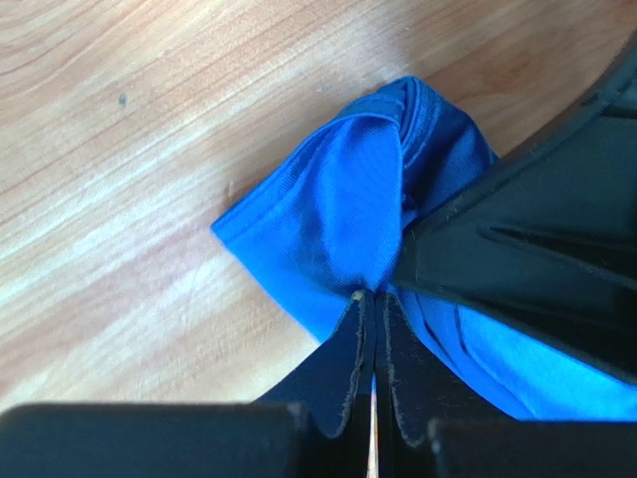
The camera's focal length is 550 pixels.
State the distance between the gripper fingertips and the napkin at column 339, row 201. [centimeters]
Around 3.2cm.
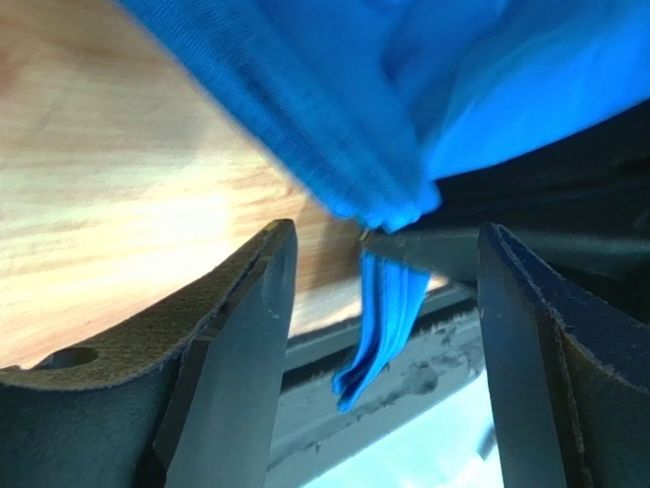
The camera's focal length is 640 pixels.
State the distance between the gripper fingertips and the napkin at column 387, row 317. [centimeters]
Around 7.7cm.
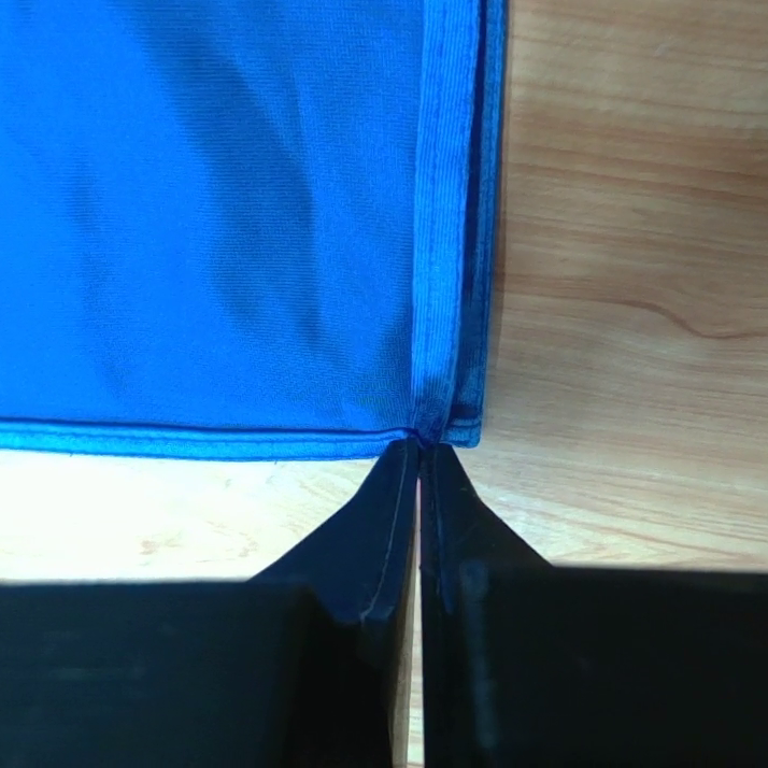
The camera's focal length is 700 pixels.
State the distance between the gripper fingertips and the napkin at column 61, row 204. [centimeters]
Around 8.9cm.
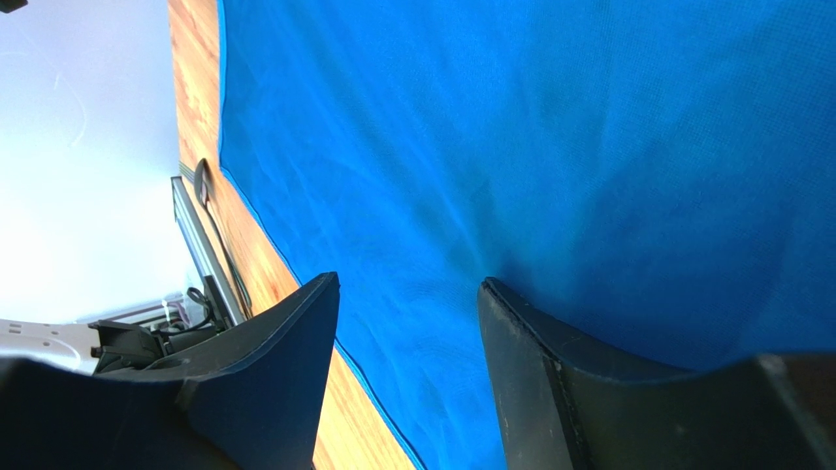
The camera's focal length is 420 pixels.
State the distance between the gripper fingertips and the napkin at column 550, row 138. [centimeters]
Around 6.6cm.
